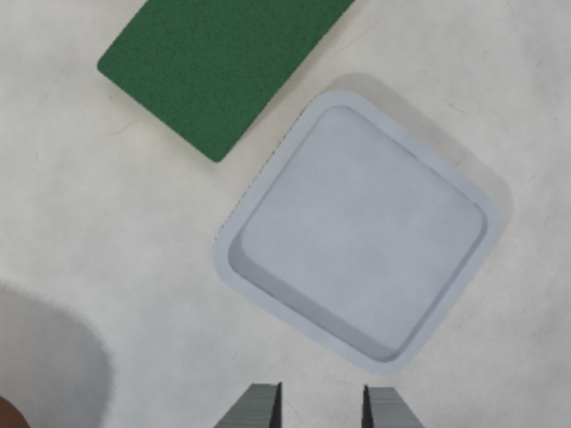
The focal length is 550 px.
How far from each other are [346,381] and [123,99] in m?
0.196

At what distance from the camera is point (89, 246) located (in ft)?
0.917

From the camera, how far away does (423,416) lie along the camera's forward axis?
12.19 inches

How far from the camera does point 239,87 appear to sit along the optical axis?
0.239 metres

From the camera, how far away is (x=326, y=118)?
0.280 m

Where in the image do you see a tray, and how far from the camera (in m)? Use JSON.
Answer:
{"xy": [357, 234], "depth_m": 0.289}

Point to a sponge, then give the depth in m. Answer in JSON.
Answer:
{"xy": [232, 24], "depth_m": 0.236}

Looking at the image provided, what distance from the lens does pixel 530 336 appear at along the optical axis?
0.310 metres

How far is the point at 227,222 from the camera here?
27.4cm

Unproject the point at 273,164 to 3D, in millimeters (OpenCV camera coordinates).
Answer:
(-6, -25, 272)

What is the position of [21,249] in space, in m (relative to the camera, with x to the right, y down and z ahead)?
(-0.144, 0.019, 0.276)

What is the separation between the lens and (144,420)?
0.294 metres

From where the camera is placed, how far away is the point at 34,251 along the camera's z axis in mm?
277
